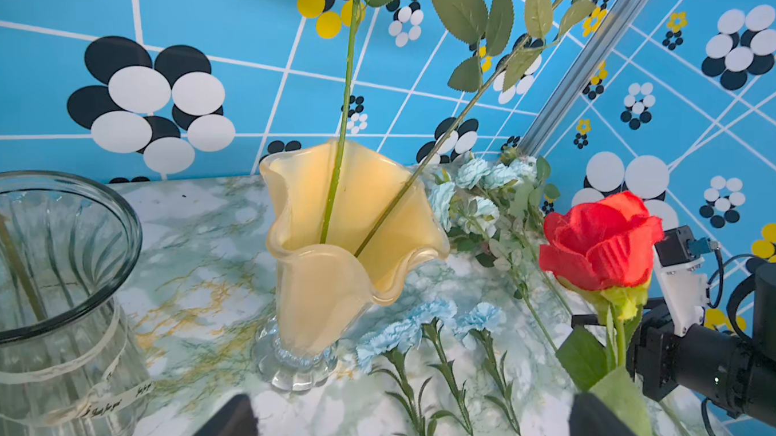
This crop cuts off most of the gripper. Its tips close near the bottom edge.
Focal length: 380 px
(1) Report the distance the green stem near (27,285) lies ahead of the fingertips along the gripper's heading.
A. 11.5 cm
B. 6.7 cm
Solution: A
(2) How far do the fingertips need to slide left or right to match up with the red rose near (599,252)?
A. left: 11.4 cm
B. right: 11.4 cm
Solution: B
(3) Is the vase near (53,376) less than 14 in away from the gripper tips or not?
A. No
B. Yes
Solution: B
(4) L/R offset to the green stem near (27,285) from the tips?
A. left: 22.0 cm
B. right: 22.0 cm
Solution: A
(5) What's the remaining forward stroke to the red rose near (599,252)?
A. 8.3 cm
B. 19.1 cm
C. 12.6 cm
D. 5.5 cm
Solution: C
